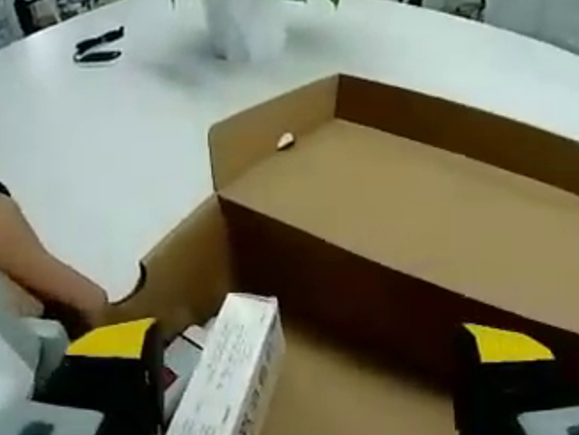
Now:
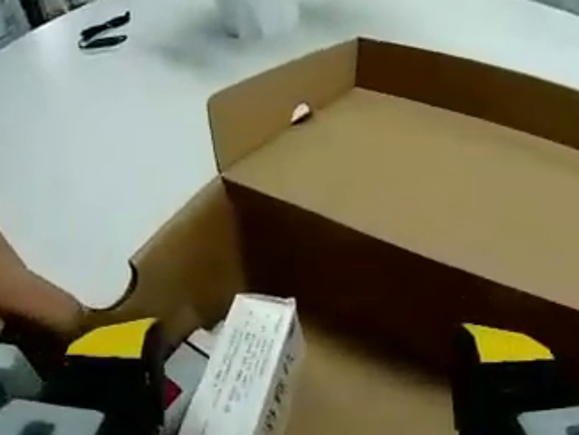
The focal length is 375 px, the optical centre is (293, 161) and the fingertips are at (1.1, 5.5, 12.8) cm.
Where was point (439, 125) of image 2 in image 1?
[412, 155]
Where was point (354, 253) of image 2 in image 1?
[329, 262]
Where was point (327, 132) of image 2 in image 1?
[310, 158]
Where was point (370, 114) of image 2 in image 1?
[348, 143]
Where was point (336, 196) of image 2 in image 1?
[320, 216]
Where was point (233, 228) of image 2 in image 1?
[226, 239]
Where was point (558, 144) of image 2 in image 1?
[518, 175]
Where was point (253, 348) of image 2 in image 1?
[241, 337]
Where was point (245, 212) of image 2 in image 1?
[237, 226]
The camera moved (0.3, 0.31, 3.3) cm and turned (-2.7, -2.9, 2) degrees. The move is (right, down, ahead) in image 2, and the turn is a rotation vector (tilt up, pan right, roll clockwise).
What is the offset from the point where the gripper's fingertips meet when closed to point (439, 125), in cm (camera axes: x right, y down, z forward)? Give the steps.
Same point in image 1: (412, 155)
Lens distortion: too large to triangulate
Depth ≈ 23.0 cm
Right of the camera ≈ 9.5 cm
Down from the camera ≈ -2.4 cm
Offset = (right, down, depth) − fingertips = (9.5, -2.4, 23.0) − (1.1, 5.5, 12.8) = (8.4, -7.9, 10.2) cm
Between the fingers? no
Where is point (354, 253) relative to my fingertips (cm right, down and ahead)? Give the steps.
Same point in image 1: (329, 262)
Lens distortion: too large to triangulate
Depth ≈ 15.4 cm
Right of the camera ≈ 2.6 cm
Down from the camera ≈ 3.9 cm
Offset = (right, down, depth) − fingertips = (2.6, 3.9, 15.4) − (1.1, 5.5, 12.8) = (1.5, -1.6, 2.6) cm
Between the fingers? no
